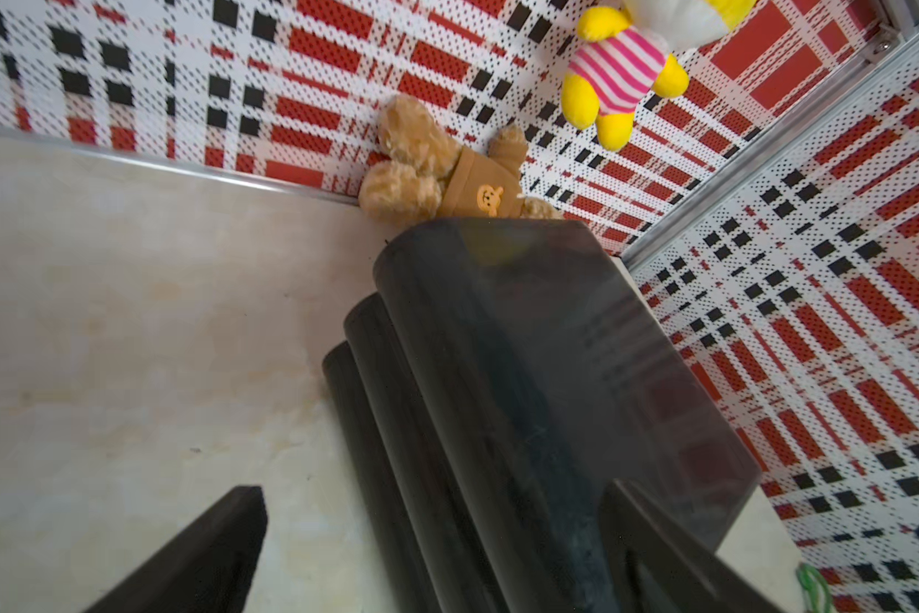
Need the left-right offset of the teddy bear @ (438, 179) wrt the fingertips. right 0.014 meters
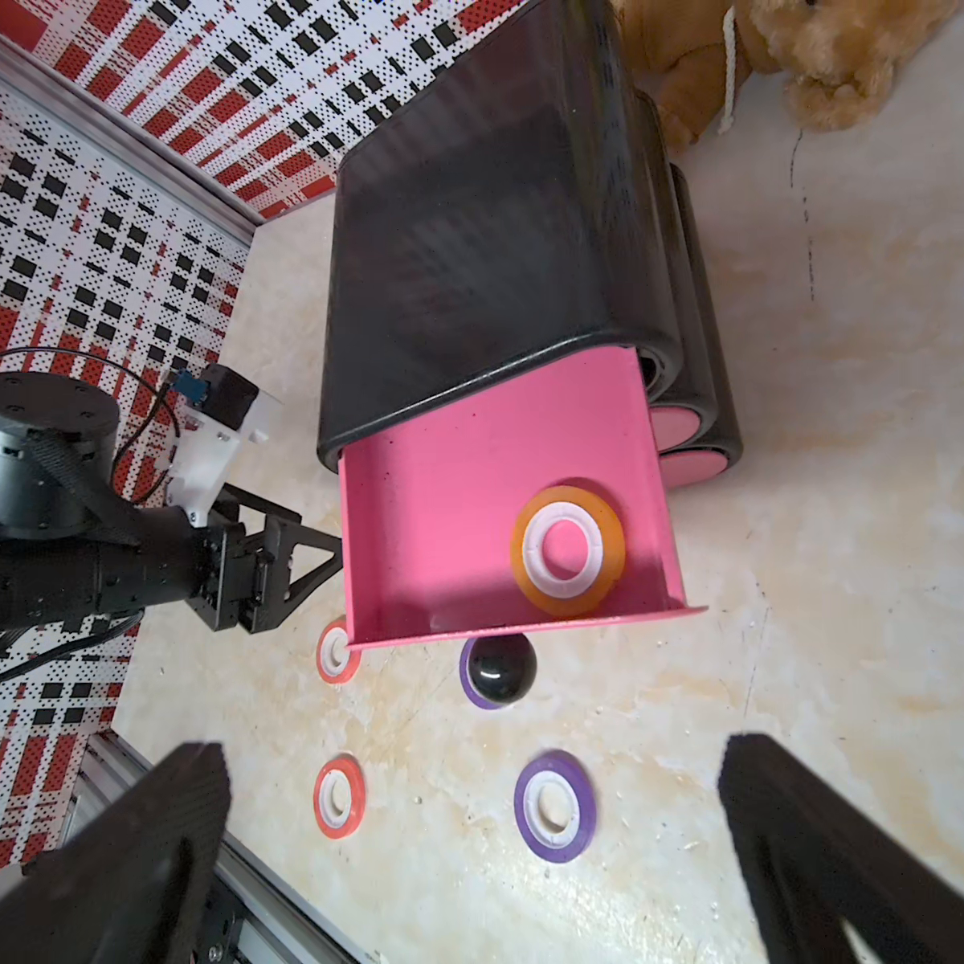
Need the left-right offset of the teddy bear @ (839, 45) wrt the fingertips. right 0.218 meters
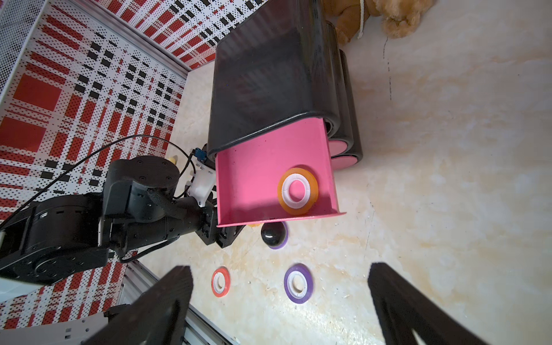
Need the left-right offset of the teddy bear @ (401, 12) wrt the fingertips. right 0.202 meters
